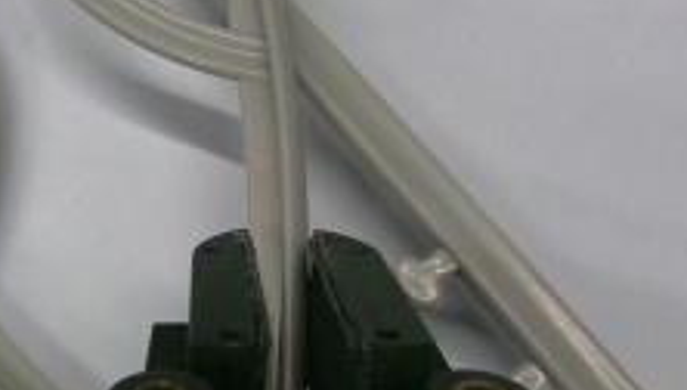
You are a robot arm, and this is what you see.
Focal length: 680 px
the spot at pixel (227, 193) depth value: 5.4 inches
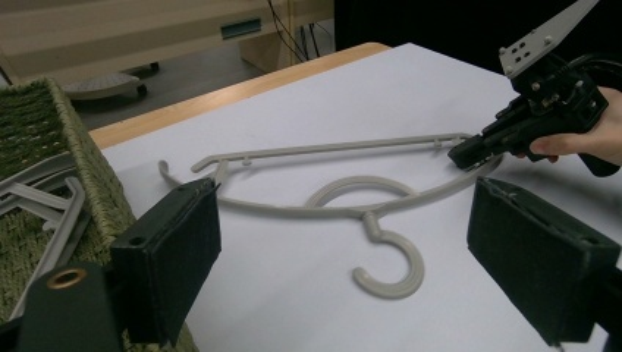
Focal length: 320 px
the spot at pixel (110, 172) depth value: 12.0 inches
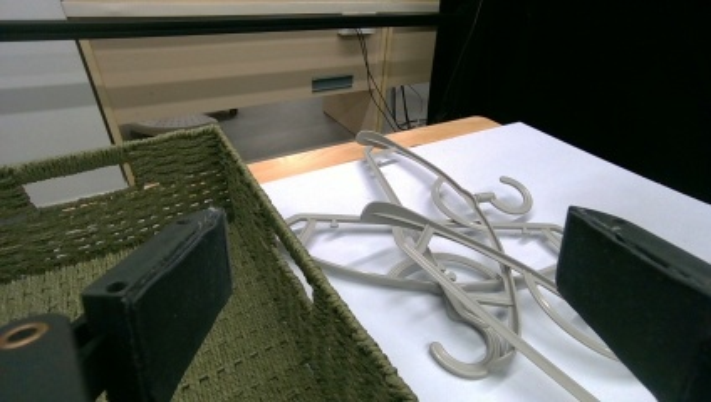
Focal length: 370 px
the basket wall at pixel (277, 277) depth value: 11.7 inches
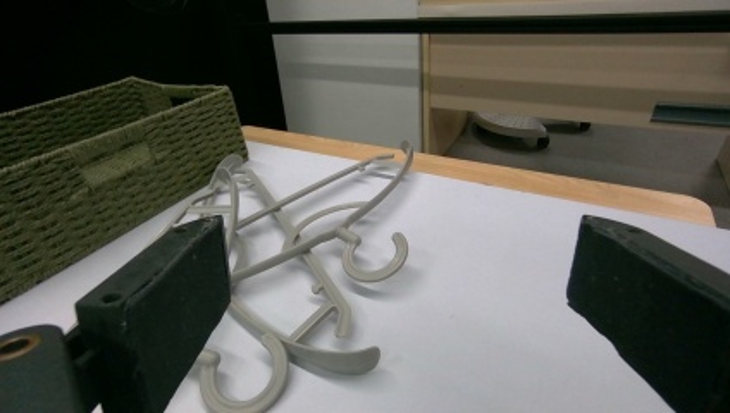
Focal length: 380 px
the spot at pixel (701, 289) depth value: 2.5 inches
